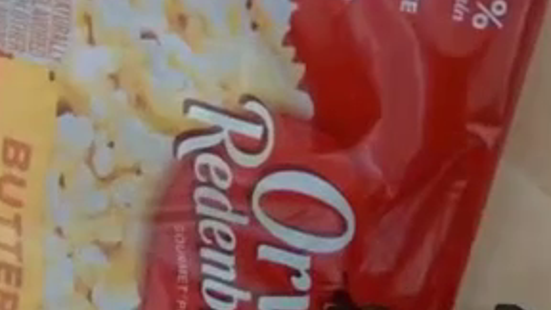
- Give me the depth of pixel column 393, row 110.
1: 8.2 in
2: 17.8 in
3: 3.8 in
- 3
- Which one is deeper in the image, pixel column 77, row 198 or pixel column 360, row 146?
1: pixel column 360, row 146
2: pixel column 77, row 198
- 2
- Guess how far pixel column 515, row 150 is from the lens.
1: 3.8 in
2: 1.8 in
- 1
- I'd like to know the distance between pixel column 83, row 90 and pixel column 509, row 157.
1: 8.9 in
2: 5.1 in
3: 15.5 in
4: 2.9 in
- 4
